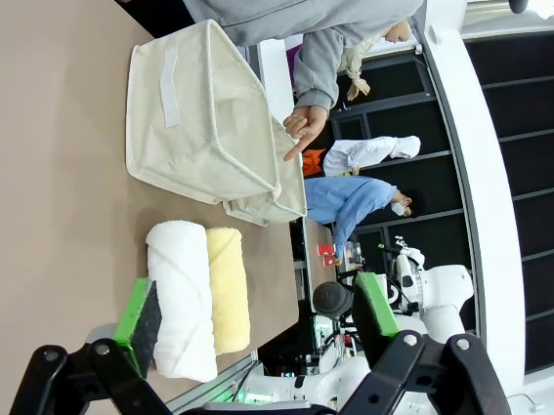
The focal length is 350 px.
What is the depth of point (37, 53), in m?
0.33
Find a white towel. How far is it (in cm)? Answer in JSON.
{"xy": [177, 243], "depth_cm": 44.1}
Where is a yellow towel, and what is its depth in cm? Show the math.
Pixel: (227, 272)
Edges: (223, 227), (233, 352)
Apparent size = √((233 - 223)² + (352 - 227)²) = 125 px
Actual size ≈ 21.0 cm
Distance from the camera = focal length · actual size / apparent size = 350 · 21.0 / 125 = 58.8 cm
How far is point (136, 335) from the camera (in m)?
0.11
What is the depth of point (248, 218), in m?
0.84
